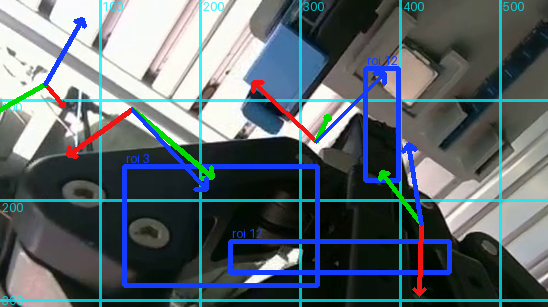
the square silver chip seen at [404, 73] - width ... 3.2 cm
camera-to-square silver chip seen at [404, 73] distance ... 31.4 cm
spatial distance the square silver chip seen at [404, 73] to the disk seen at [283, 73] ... 16.3 cm
